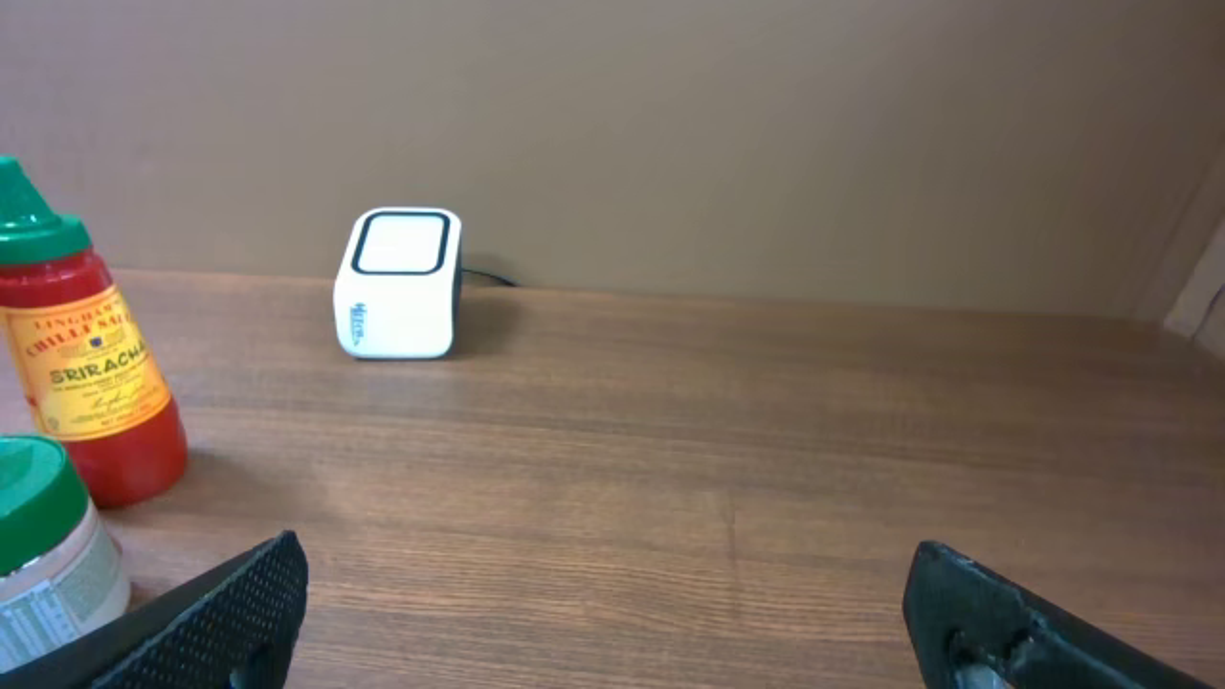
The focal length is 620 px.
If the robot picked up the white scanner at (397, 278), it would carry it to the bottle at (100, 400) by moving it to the left in the frame.
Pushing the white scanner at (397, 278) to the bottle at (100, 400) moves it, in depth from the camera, closer
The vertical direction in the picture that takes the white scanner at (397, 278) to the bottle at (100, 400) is down.
